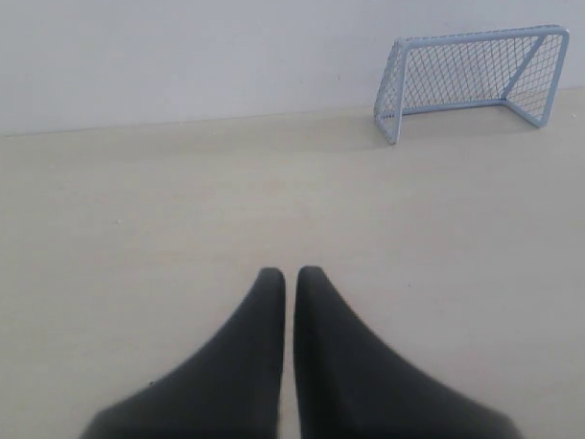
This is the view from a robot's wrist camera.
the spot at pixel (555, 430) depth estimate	28.0 cm
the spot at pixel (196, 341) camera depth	35.7 cm
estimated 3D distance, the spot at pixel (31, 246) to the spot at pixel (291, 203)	26.0 cm
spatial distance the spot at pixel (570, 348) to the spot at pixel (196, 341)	26.1 cm
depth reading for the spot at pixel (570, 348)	32.7 cm
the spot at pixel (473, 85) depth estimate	66.9 cm
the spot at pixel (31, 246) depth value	46.9 cm
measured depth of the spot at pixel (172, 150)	62.1 cm
